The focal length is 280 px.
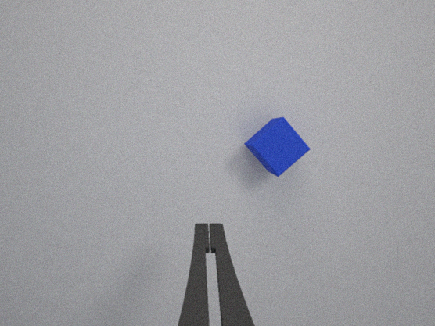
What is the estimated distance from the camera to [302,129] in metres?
0.24

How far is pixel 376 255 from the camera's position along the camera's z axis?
25.5cm

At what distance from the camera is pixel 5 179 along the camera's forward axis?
220 mm

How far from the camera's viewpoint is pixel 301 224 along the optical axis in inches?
9.68

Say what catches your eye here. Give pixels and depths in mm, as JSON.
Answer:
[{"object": "cube", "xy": [277, 146], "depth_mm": 204}]

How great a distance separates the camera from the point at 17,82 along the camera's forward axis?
0.21 meters

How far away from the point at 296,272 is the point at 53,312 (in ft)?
0.72

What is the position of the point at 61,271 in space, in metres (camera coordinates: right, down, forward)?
(-0.137, 0.094, 0.233)

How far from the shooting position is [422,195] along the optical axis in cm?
25.2

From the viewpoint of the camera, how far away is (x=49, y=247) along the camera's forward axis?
230 mm

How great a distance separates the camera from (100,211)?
0.23 m

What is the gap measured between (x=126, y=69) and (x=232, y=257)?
7.19 inches

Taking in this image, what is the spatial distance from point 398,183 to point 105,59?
267mm

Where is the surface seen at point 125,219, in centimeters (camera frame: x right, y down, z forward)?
(-7.9, 4.8, 23.2)
